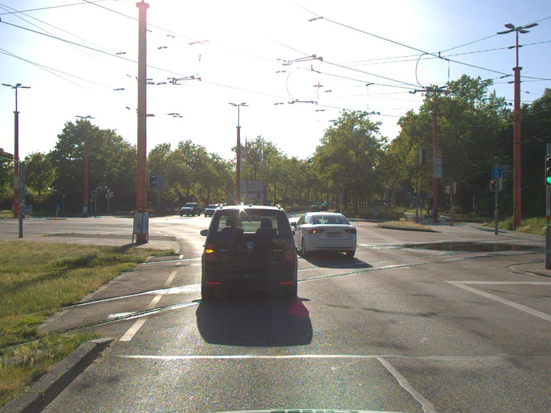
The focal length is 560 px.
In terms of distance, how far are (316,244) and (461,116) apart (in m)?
59.1

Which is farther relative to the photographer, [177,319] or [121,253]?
[121,253]

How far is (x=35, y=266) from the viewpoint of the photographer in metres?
14.3

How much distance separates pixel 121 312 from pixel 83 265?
7118 millimetres

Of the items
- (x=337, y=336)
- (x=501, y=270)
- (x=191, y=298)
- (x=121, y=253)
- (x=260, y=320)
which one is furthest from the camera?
(x=121, y=253)

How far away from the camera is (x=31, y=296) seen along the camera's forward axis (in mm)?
9550

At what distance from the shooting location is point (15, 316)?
26.2 ft

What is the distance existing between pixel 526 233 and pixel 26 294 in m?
30.1

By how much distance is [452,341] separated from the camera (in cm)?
691

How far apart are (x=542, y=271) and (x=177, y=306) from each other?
1038 cm

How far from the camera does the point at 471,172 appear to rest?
78.1 meters

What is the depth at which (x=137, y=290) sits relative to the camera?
436 inches

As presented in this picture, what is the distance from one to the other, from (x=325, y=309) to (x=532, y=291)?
5.22 meters

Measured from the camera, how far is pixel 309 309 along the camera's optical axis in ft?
29.0

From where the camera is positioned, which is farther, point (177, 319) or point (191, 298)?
point (191, 298)

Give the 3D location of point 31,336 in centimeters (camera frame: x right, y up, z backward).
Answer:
(-301, -153, -692)

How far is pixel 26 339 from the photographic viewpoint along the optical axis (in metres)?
6.78

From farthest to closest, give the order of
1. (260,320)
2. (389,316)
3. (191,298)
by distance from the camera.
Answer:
(191,298)
(389,316)
(260,320)

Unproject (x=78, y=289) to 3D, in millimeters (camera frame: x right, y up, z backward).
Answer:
(-3761, -1517, -10668)

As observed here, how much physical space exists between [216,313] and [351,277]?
18.6ft

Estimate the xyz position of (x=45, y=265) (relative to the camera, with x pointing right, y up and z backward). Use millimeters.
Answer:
(-6008, -1461, -14643)

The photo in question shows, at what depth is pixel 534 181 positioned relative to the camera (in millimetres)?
56115

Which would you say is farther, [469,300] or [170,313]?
[469,300]
